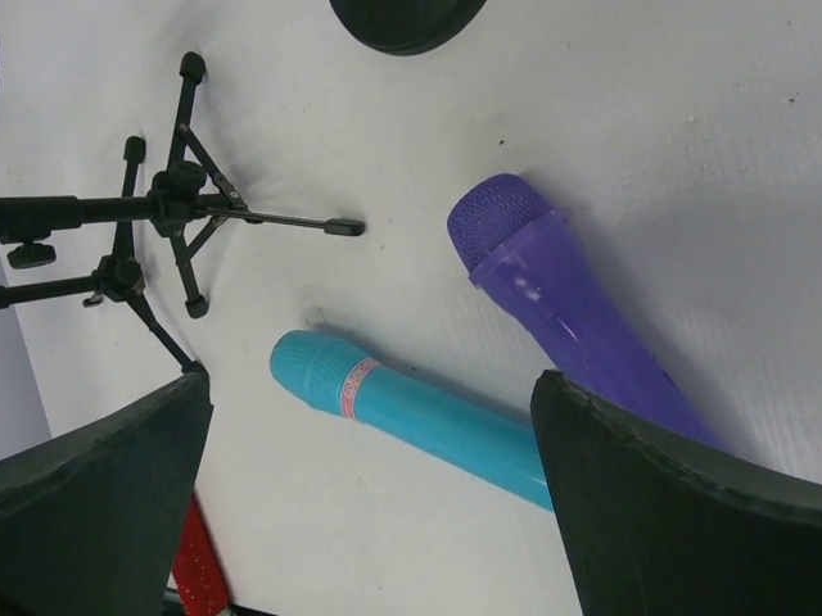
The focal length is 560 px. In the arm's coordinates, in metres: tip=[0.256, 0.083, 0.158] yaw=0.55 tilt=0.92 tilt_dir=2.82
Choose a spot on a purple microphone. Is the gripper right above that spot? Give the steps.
Purple microphone: at (513, 238)
Where the gripper would land: (539, 311)
Error right in the picture ~ -0.011 m
Error up in the picture ~ 0.030 m
Picture right, in the arm's axes = (cos(yaw), sin(yaw)) = (cos(0.55), sin(0.55)) = (0.853, 0.523)
Picture up, in the arm's axes = (-sin(yaw), cos(yaw)) = (-0.523, 0.853)
Move = error right * picture right + error up * picture up = -0.011 * (0.853, 0.523) + 0.030 * (-0.523, 0.853) = (-0.025, 0.020) m
Target = tip + move = (0.256, 0.083) + (-0.025, 0.020) = (0.231, 0.103) m
Distance to move = sqrt((-0.025)**2 + 0.020**2) = 0.032 m
Lined up (within 0.02 m)? 0.032 >= 0.02, so no
